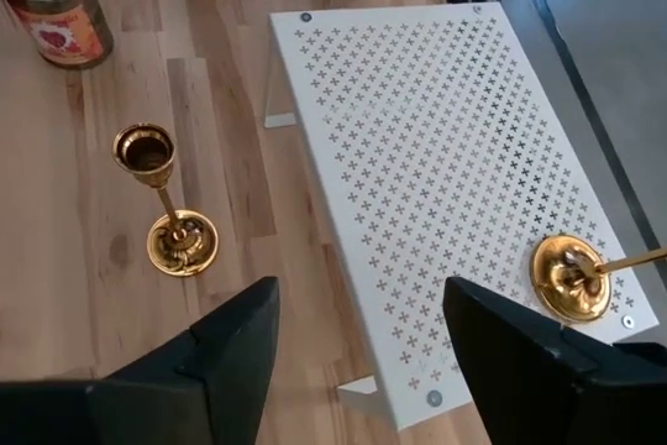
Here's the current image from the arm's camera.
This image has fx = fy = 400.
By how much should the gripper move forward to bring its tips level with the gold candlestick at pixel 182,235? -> The gold candlestick at pixel 182,235 is 25.7 cm ahead.
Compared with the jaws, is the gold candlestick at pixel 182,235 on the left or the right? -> The answer is left.
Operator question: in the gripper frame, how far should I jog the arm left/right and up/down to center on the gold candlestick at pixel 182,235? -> You'd move 15.4 cm left and 9.0 cm down.
